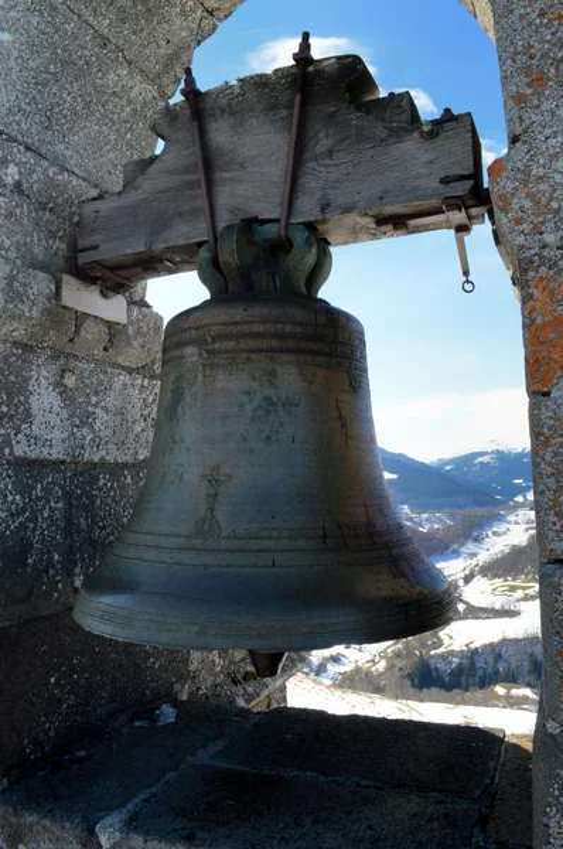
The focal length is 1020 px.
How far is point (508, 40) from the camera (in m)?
1.85
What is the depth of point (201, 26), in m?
2.82
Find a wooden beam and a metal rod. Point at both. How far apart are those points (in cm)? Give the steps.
Wooden beam: pixel (251, 166), depth ≈ 229.0 cm
Metal rod: pixel (294, 130), depth ≈ 220.3 cm
Difference in the image plane ≈ 11.1 cm
Depth difference = 229.0 − 220.3 = 8.7 cm
Total distance = √(difference in the image plane² + depth difference²) = √(11.1² + 8.7²) = 14.1 cm
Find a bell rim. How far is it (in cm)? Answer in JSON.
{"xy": [259, 636], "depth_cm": 186.1}
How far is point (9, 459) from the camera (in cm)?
232.0
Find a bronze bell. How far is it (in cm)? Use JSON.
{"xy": [265, 478], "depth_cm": 205.8}
